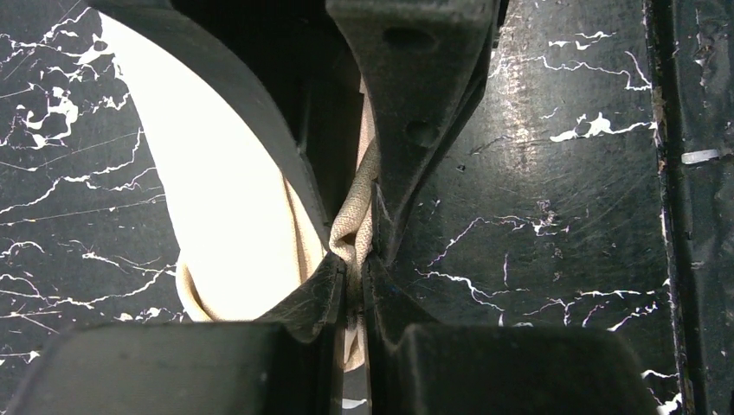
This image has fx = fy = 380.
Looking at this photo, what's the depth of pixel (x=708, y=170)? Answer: roughly 167 millimetres
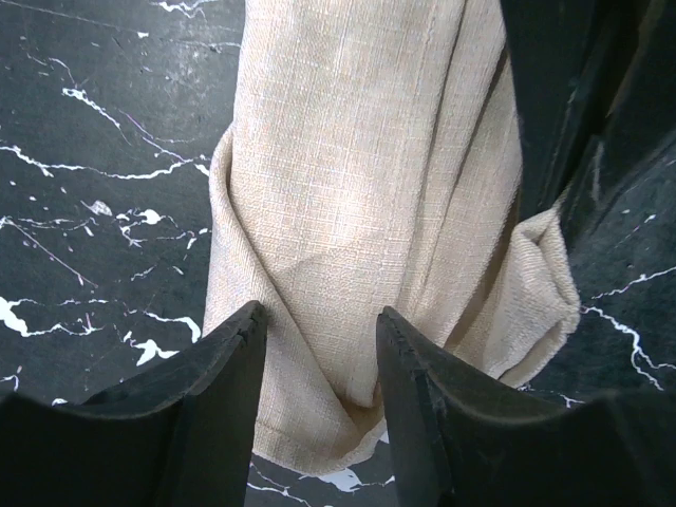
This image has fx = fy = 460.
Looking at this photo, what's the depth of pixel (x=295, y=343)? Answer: roughly 155 millimetres
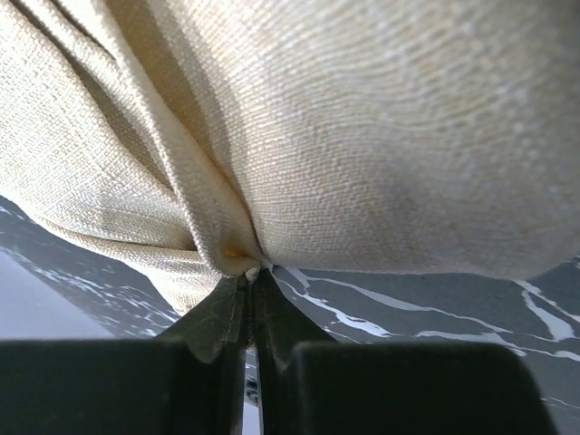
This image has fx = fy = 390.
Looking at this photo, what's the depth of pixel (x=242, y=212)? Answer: roughly 96 millimetres
